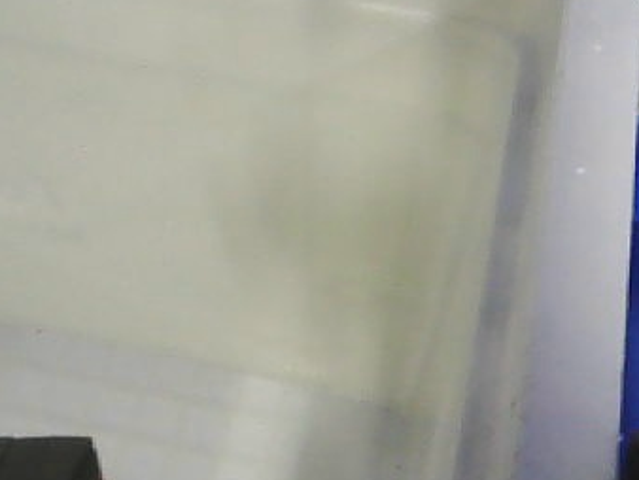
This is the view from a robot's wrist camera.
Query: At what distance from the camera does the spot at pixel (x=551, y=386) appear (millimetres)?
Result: 139 mm
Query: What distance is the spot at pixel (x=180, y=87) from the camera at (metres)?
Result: 0.231 m
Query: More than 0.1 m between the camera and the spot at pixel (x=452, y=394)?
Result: yep
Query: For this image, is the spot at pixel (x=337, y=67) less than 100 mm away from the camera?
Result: nope
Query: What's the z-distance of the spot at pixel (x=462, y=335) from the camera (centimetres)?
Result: 17.9 cm
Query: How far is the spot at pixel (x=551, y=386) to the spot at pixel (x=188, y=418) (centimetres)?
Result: 23.9 cm
